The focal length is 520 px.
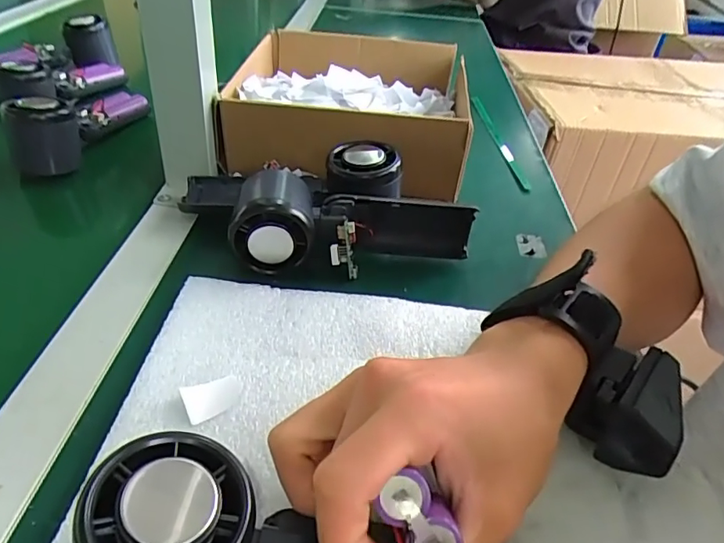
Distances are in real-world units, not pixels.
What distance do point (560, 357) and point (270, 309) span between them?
0.163 m

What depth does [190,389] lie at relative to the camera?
259mm

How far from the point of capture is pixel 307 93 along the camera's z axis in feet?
1.481

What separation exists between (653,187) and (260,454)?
291mm

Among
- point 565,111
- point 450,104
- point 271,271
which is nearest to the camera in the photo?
point 271,271

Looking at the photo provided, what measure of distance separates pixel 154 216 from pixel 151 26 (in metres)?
0.136

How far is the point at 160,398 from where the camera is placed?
25.7cm

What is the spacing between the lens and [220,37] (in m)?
2.052

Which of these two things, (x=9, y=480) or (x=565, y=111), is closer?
(x=9, y=480)

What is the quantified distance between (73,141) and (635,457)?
46.8 centimetres

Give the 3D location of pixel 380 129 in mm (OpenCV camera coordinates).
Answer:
(13, -108, 402)

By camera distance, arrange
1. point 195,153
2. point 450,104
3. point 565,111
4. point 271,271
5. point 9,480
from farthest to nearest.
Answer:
1. point 565,111
2. point 450,104
3. point 195,153
4. point 271,271
5. point 9,480

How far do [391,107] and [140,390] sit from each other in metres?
0.326

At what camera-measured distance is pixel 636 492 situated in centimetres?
24.6

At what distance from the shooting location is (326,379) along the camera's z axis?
0.911 ft

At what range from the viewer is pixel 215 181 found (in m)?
0.408

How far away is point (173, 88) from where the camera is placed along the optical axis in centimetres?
37.7

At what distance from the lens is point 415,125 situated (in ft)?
1.303

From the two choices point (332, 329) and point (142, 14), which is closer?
point (332, 329)

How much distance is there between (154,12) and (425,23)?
77.9cm

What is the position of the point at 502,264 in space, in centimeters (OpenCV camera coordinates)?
(10.3, -0.5, 39.4)

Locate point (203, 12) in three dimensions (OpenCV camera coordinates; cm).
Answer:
(-11.1, -18.0, 35.7)

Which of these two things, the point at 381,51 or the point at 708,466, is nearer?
the point at 708,466
